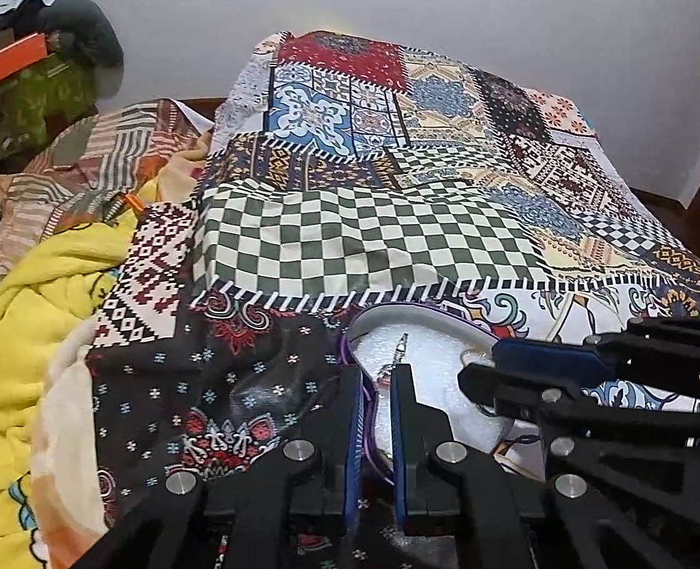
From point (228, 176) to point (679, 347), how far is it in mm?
416

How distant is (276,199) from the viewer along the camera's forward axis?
28.9 cm

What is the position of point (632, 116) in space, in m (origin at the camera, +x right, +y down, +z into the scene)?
(1.339, -0.814, 1.343)

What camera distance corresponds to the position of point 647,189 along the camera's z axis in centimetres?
165.4

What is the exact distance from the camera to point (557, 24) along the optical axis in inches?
43.06

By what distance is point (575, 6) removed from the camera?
1019 millimetres

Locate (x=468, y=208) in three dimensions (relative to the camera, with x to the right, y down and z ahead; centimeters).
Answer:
(9.7, -6.3, 30.2)

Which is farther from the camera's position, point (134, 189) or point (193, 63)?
point (193, 63)

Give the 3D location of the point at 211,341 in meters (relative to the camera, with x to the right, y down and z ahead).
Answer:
(-0.074, 0.030, 0.196)

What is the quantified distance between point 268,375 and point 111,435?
4.21 inches

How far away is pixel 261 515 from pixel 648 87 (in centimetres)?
205.5

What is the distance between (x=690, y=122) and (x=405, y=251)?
86.33 inches

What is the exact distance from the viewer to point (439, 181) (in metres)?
0.398

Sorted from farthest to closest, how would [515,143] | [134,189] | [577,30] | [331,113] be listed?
[577,30] → [134,189] → [515,143] → [331,113]

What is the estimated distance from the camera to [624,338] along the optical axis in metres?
0.128

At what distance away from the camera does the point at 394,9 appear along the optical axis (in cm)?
112.1

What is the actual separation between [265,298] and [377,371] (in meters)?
0.088

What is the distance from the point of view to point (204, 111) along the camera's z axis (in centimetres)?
79.4

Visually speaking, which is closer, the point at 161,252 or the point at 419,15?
the point at 161,252

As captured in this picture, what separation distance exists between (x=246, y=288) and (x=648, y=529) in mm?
227

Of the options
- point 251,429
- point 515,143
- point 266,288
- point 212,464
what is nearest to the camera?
point 212,464

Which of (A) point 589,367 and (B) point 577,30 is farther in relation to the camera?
(B) point 577,30

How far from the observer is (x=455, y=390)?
0.188 m
